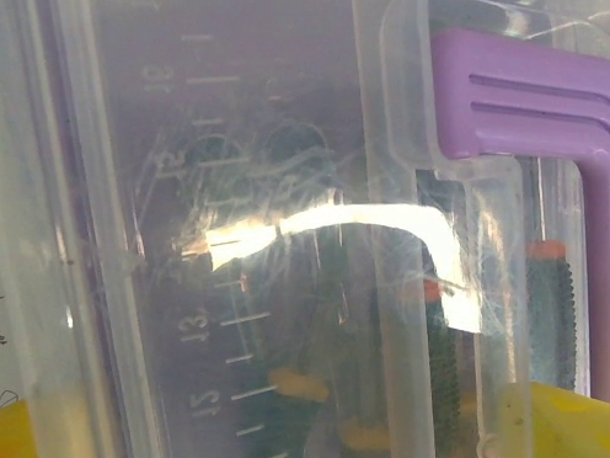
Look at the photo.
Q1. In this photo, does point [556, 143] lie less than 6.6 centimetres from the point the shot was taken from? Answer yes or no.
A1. no

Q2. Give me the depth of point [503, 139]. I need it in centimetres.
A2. 8 centimetres.

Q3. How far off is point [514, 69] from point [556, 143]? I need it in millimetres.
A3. The distance is about 16 millimetres.

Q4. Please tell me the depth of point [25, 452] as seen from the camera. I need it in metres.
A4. The depth is 0.07 metres.

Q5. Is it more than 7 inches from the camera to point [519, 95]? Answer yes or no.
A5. no

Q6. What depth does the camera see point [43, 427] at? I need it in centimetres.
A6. 7 centimetres, roughly.

